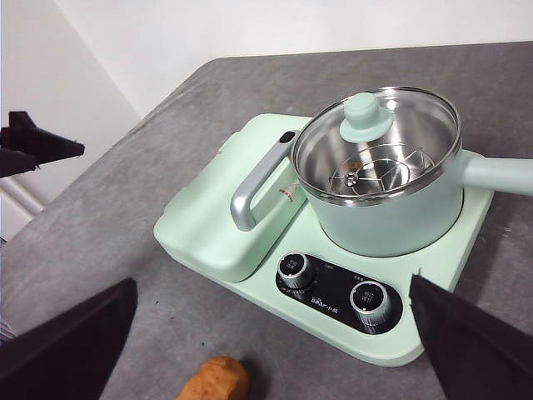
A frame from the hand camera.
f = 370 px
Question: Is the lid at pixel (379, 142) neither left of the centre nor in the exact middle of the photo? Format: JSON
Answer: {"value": "yes"}

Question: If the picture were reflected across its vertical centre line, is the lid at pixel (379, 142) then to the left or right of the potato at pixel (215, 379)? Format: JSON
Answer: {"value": "left"}

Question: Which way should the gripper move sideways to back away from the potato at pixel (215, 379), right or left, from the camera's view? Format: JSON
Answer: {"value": "right"}

